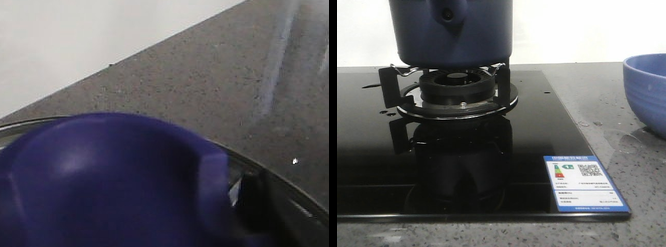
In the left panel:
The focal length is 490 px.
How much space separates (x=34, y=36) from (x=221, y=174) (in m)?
0.348

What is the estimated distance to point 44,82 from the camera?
1.521 feet

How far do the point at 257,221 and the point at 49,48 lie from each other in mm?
368

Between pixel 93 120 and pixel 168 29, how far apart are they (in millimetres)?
469

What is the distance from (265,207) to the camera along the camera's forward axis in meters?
0.113

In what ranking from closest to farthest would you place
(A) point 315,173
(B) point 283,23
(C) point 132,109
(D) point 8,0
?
(D) point 8,0
(A) point 315,173
(C) point 132,109
(B) point 283,23

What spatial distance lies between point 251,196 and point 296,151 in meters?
0.359

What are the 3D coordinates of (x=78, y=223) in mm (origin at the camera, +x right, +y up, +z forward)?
(-18, -21, 108)

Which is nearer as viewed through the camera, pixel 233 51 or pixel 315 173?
pixel 315 173

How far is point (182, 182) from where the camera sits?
11.6 cm

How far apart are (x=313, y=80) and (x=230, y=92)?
0.328 feet

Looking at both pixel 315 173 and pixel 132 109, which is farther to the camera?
pixel 132 109

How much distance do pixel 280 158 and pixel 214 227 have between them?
0.355 meters

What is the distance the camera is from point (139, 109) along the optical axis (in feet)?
1.570

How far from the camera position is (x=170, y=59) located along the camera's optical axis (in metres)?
0.550

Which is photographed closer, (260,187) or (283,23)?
(260,187)

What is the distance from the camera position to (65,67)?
476mm

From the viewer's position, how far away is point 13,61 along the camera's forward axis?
0.423 metres

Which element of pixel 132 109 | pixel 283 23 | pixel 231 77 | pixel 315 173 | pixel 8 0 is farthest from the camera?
pixel 283 23

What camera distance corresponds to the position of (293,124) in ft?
1.608

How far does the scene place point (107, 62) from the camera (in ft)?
1.705

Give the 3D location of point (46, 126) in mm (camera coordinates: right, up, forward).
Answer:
(-28, -1, 116)

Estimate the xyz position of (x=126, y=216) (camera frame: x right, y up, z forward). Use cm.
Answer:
(-0.8, -2.0, 11.1)
